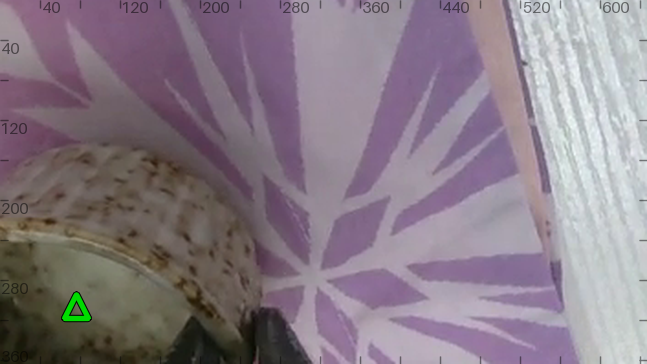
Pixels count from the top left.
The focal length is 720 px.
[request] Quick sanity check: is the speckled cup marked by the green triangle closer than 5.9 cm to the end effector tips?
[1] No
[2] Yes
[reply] [2] Yes
